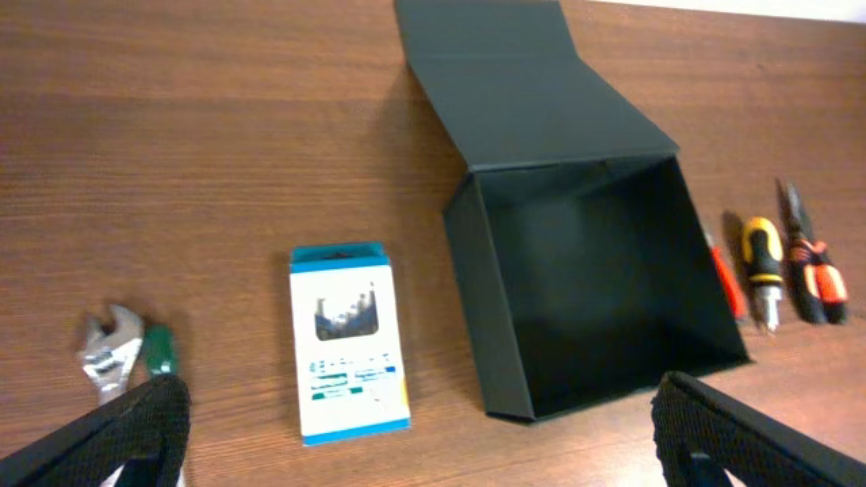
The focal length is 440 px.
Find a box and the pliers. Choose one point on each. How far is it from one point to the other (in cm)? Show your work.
Box: pixel (597, 311), depth ~ 40.7 cm
Pliers: pixel (816, 276), depth ~ 47.7 cm
Gap across the image ~ 27.0 cm
Depth gap = 47.7 - 40.7 = 7.0 cm
Distance = sqrt(gap across the image**2 + depth gap**2) = sqrt(27.0**2 + 7.0**2) = 27.9 cm
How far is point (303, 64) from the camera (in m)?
0.412
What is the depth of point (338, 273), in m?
0.343
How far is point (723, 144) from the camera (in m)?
0.511
